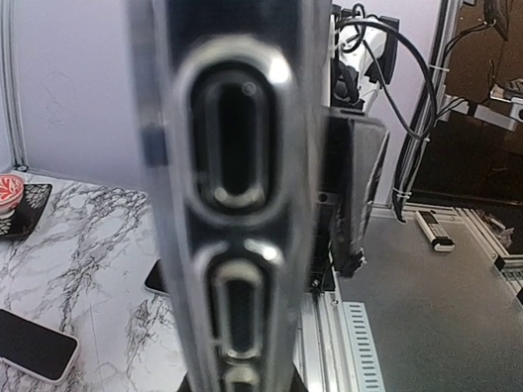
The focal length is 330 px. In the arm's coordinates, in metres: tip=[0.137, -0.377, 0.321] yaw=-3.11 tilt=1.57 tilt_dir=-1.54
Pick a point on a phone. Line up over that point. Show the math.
Phone: pixel (25, 344)
Spot straight below the gripper: below the image
Gap right in the image ~ -0.250 m
Gap up in the image ~ 0.138 m
Image right, in the arm's axes = (cos(yaw), sin(yaw)) = (cos(-3.11), sin(-3.11)) = (-1.000, -0.032)
Image up, in the arm's axes = (-sin(yaw), cos(yaw)) = (0.032, -1.000)
Move = gap right * image right + gap up * image up = -0.250 * (-1.000, -0.032) + 0.138 * (0.032, -1.000) = (0.254, -0.130) m
New position = tip + move = (0.137, -0.377) + (0.254, -0.130) = (0.391, -0.507) m
Distance to move = sqrt(0.254**2 + (-0.130)**2) = 0.285 m
Lined up already (within 0.02 m)? 0.285 >= 0.02, so no
